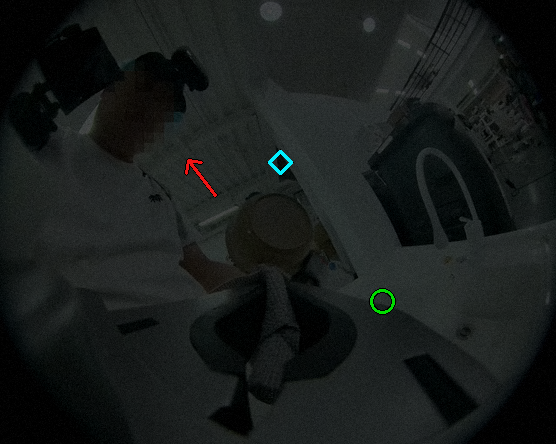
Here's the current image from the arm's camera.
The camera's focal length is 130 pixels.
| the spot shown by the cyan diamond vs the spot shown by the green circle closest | the spot shown by the green circle |
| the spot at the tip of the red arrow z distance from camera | 1.69 meters |
